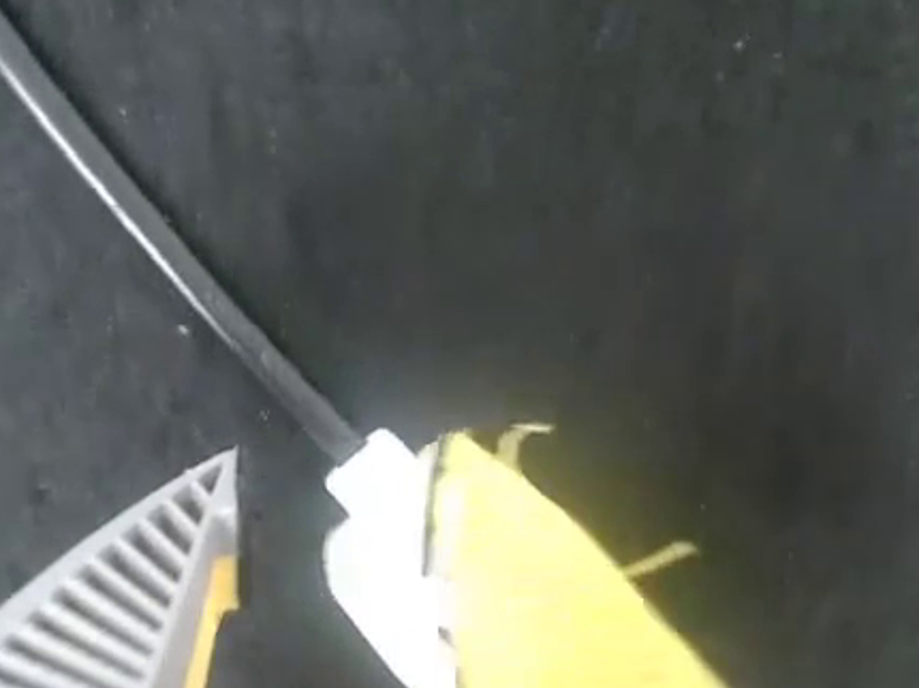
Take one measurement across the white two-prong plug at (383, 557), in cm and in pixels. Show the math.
Physical size ≈ 3.6 cm
Edges: (374, 432), (393, 673)
Apparent size = √((393 - 374)² + (673 - 432)²) = 242 px
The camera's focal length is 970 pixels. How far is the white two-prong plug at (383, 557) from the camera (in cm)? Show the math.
Distance = focal length · physical size / apparent size = 970 · 3.6 / 242 = 14.4 cm
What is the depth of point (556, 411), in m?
0.137
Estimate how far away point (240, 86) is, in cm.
12.1
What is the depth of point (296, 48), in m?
0.120
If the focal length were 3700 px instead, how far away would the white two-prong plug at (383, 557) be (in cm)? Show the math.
Distance = focal length · physical size / apparent size = 3700 · 3.6 / 242 = 55.0 cm
